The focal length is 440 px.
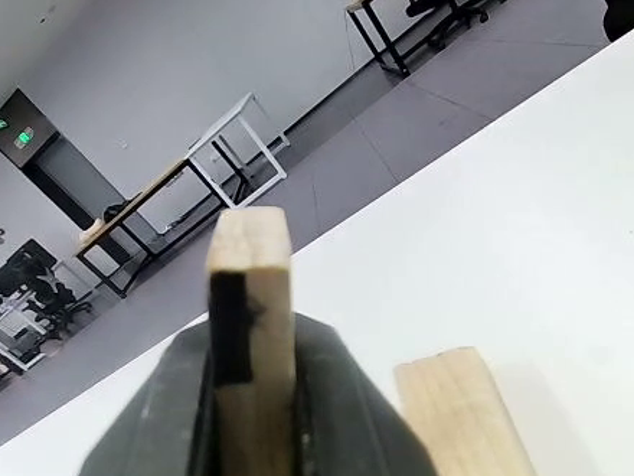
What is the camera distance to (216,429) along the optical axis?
0.206 ft

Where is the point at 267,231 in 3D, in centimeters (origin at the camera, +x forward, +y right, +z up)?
(7.3, -0.8, 0.1)

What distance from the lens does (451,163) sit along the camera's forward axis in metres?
0.39

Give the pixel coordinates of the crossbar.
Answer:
[251,331]

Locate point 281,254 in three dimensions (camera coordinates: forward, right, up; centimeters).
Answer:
(6.5, -0.5, -0.3)

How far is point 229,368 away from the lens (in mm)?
63

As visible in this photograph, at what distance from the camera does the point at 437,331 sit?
0.24 metres

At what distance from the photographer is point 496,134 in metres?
0.38

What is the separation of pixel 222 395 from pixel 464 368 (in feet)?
0.48

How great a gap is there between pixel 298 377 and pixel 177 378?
20 millimetres

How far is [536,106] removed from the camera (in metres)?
0.37

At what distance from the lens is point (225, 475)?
0.07m

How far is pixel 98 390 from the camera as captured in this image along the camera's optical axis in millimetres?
508
